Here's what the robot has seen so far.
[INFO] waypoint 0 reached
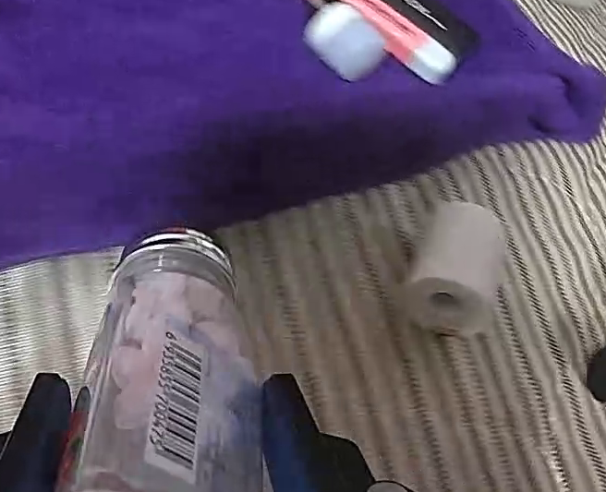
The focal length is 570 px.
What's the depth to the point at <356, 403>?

16.2 cm

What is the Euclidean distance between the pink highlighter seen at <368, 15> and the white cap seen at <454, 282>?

12.0 cm

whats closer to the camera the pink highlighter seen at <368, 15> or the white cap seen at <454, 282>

The white cap

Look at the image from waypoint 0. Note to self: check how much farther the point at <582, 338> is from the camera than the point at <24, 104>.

3.3 cm

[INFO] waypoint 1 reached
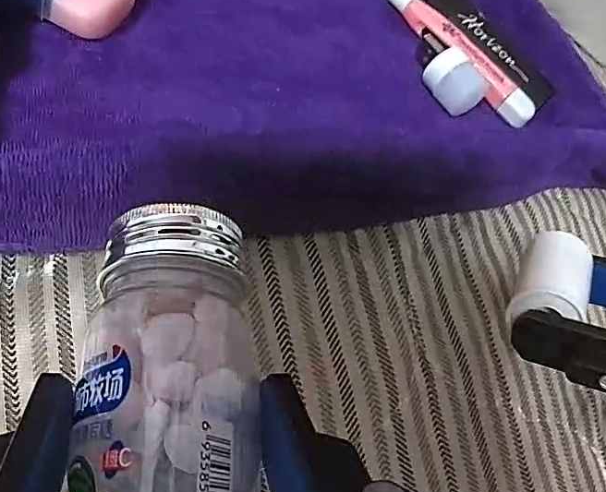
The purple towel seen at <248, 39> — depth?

21.6 cm

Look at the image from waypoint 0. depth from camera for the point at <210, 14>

20.9 cm

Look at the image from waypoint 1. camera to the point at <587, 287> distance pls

18.6 cm

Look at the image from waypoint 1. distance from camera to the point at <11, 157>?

12.1 cm

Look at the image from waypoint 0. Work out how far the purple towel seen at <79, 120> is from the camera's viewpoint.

17.1 cm

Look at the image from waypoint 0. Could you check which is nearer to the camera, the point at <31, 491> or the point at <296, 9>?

The point at <31, 491>

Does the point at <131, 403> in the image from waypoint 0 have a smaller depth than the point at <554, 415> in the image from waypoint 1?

Yes

